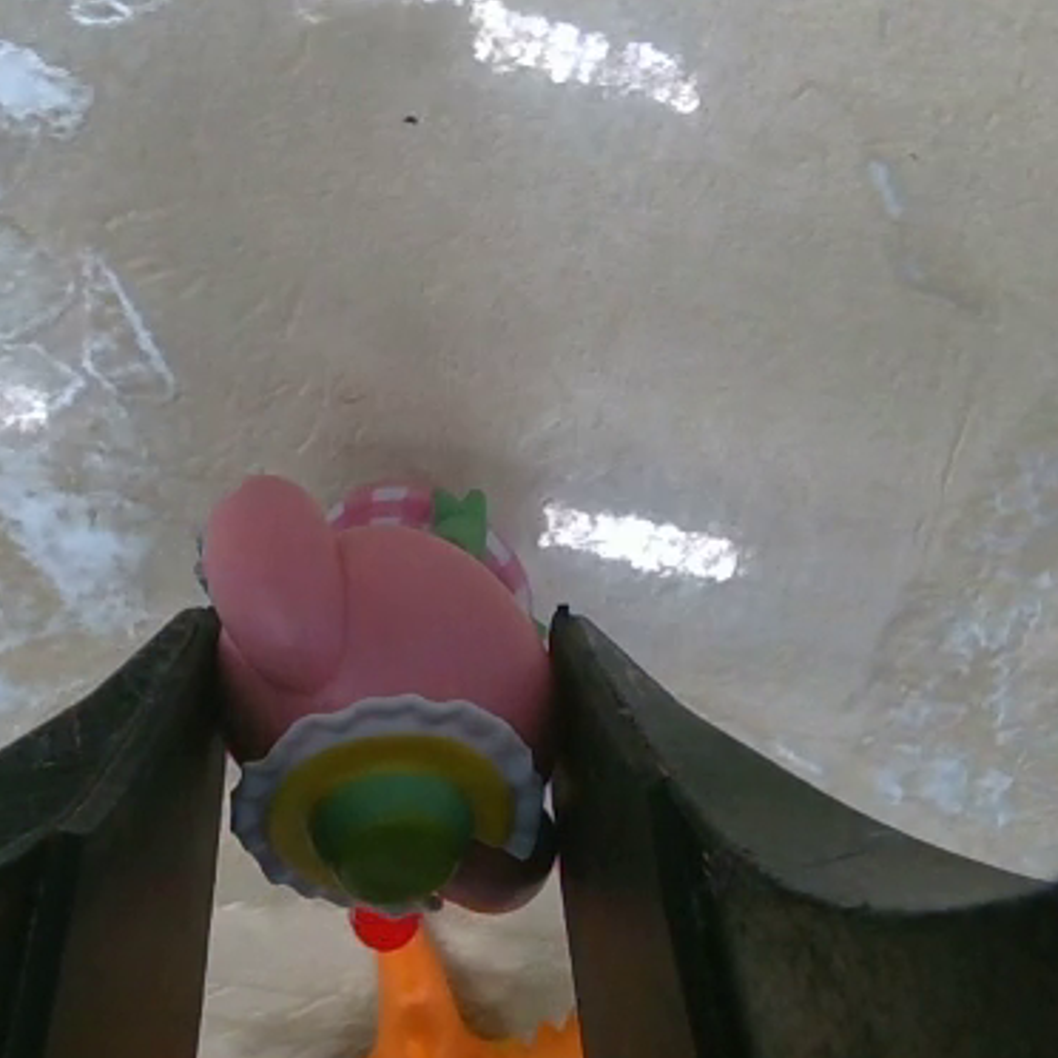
The physical width of the pink bear toy at [382, 641] comes out to thirty-six millimetres.
